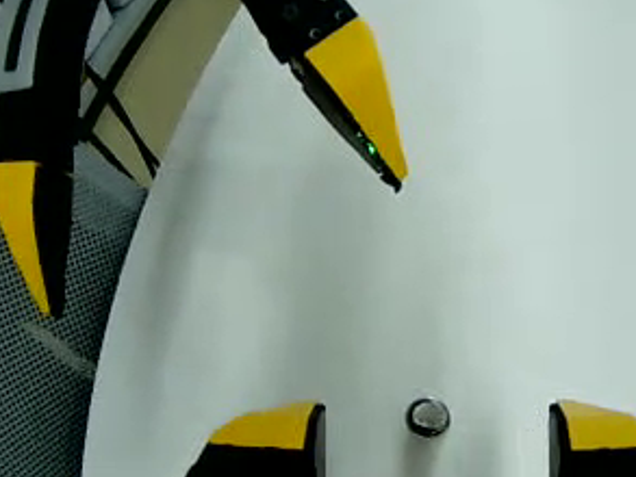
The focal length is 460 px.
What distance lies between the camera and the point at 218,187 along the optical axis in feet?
0.927

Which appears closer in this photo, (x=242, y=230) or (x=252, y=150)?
(x=242, y=230)

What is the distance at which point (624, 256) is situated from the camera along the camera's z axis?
20.0 centimetres

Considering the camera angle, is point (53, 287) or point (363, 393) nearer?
point (53, 287)

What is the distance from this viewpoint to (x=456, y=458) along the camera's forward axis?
18.5 cm

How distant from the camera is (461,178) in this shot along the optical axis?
244mm

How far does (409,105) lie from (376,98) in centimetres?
16.4

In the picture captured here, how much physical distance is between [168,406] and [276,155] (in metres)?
0.163

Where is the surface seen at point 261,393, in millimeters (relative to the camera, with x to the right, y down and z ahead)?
(-31, 77, 221)

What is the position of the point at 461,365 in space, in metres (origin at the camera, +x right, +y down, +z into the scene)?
(0.065, 0.061, 0.203)

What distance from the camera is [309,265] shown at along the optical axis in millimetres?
244

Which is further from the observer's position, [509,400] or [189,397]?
[189,397]

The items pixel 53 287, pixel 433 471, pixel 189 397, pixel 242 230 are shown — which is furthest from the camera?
pixel 242 230

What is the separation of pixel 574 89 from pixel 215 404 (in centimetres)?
28.8

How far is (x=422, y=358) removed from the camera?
20.9 cm

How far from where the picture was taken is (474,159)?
9.75 inches

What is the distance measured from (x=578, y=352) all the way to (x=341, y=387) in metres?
0.116

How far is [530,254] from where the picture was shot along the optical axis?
0.216 meters

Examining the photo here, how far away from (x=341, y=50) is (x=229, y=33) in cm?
27.5

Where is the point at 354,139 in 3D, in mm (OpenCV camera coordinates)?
(11, -30, 136)

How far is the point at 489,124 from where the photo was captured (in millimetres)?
256

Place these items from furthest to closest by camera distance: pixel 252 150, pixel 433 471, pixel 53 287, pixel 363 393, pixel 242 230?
pixel 252 150, pixel 242 230, pixel 363 393, pixel 433 471, pixel 53 287

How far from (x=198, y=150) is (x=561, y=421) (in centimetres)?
27.3
